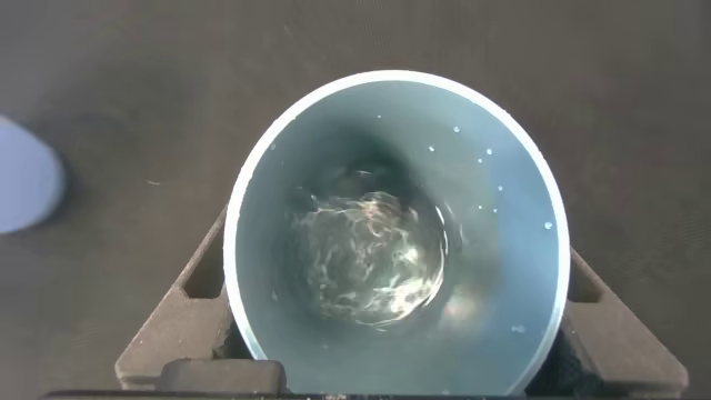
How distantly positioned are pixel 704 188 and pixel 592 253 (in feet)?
0.232

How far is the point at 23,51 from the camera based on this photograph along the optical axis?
0.694 feet

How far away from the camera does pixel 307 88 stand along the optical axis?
201mm

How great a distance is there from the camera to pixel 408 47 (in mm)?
202

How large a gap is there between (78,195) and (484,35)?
0.243 metres

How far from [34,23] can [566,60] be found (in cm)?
31.0

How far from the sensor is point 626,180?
0.620 ft

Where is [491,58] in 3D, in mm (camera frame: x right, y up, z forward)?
(77, 81, 200)

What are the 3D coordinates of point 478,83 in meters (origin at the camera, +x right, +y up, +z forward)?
(0.069, 0.066, 0.198)

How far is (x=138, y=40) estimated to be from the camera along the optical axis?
0.686 feet

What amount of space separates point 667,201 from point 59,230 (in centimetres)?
32.5

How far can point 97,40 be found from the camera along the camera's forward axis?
21.0cm

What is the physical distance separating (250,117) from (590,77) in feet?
0.620

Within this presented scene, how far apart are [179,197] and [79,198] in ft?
0.185

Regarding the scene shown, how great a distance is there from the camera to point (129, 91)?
0.204 metres

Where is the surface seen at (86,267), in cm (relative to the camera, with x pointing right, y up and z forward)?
(-14.3, -3.4, 19.1)

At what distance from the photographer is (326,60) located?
0.664 ft

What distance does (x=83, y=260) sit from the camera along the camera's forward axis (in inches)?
7.54
